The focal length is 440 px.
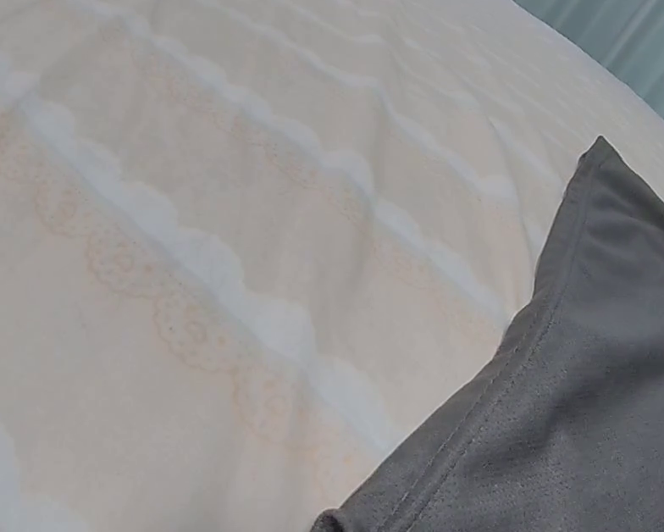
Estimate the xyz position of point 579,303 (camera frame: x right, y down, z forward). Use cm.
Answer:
(10.8, 1.3, 17.6)

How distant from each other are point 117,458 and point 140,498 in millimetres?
10

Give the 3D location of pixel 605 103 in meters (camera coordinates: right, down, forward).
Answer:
(0.409, -0.264, 0.604)

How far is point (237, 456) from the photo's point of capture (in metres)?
0.093

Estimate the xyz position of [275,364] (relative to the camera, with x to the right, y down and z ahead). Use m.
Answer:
(-0.015, 0.025, 0.113)

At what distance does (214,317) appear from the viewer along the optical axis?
116 mm

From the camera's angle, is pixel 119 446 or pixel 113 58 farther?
pixel 113 58

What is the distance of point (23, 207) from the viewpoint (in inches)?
4.63

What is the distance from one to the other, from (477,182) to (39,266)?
196 millimetres

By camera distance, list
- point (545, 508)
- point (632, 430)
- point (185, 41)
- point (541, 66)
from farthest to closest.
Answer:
1. point (541, 66)
2. point (185, 41)
3. point (632, 430)
4. point (545, 508)

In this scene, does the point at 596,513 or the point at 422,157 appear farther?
the point at 422,157

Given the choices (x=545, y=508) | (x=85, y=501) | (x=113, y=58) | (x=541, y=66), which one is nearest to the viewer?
(x=85, y=501)

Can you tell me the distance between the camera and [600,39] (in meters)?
1.266

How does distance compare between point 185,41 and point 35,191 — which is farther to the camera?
point 185,41

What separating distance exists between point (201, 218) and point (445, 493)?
10.8 cm

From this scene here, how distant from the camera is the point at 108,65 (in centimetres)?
17.9

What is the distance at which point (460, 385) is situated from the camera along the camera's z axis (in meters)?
0.131

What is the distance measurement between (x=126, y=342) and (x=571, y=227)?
0.729ft

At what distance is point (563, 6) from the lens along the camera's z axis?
4.252 ft

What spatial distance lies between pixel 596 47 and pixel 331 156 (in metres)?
1.565

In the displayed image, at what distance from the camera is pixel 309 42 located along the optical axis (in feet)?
0.887

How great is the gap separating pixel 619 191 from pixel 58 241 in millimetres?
332

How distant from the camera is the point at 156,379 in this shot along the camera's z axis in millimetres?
99
